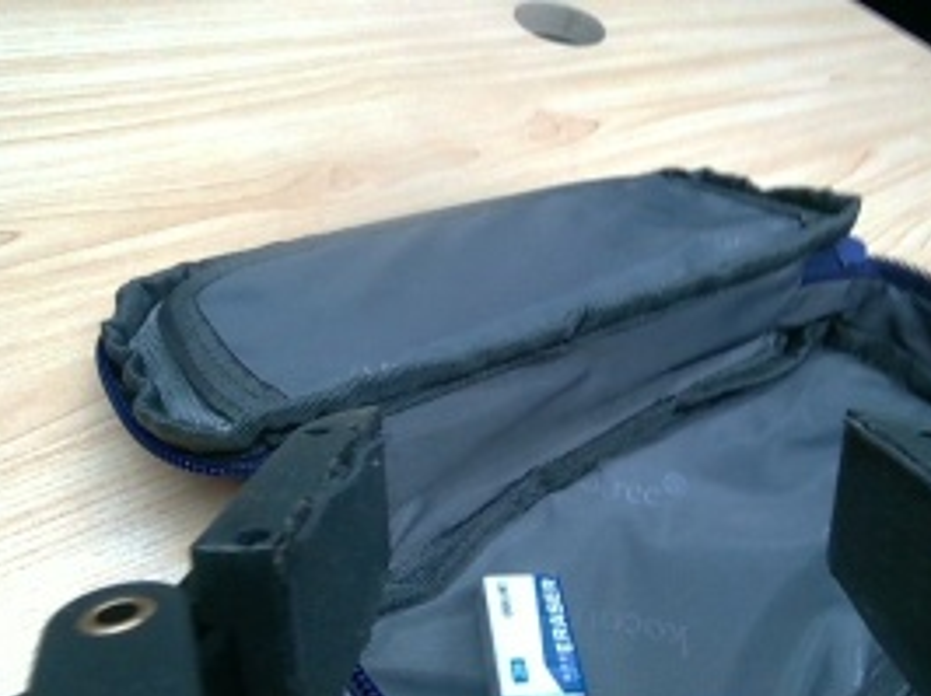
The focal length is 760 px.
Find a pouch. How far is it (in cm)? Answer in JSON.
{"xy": [614, 341], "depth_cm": 19.7}
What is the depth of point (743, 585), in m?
0.190
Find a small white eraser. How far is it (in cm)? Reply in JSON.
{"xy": [537, 683], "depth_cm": 15.1}
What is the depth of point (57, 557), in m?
0.170
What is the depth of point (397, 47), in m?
0.349
